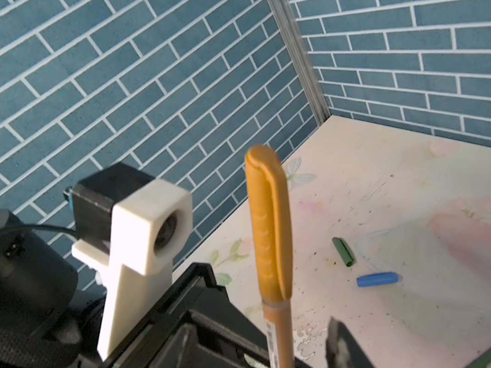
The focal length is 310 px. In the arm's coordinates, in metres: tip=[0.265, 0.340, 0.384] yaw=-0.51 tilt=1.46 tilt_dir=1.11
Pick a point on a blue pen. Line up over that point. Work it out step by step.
Blue pen: at (385, 278)
Where the gripper would land: below the picture
Offset right in the picture ≈ 0.051 m
Offset up in the picture ≈ 0.246 m
Picture right, in the arm's axes = (cos(yaw), sin(yaw)) = (cos(-0.51), sin(-0.51)) = (0.873, -0.488)
Picture up, in the arm's axes = (-sin(yaw), cos(yaw)) = (0.488, 0.873)
Move = offset right · picture right + offset up · picture up = 0.051 · (0.873, -0.488) + 0.246 · (0.488, 0.873) = (0.165, 0.190) m
New position = tip + move = (0.265, 0.340) + (0.165, 0.190) = (0.430, 0.530) m
Length of the move = √(0.165² + 0.190²) = 0.252 m
Lined up before the move (within 0.02 m)? 0.252 ≥ 0.02, so no
